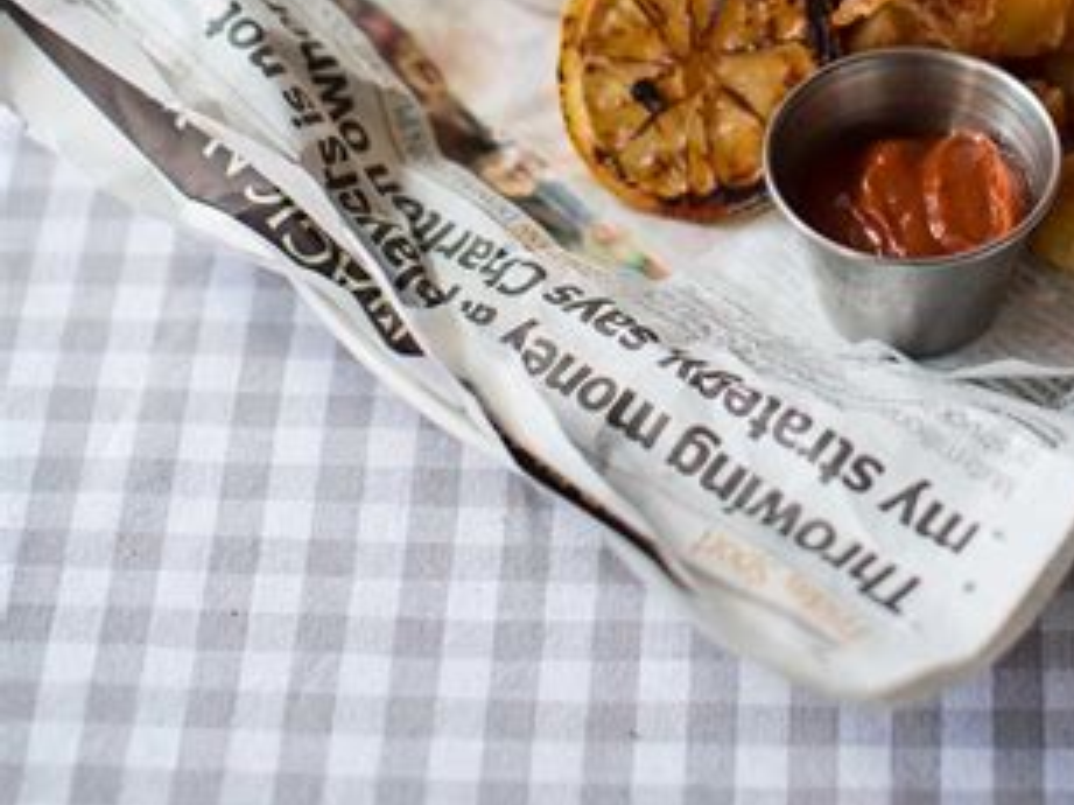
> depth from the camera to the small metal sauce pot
0.939 m.
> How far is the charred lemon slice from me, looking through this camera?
0.946 m.
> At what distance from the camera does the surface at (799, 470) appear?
0.871 m.
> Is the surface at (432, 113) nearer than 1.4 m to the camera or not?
Yes.
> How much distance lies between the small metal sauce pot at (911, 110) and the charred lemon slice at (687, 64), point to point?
0.046 m.
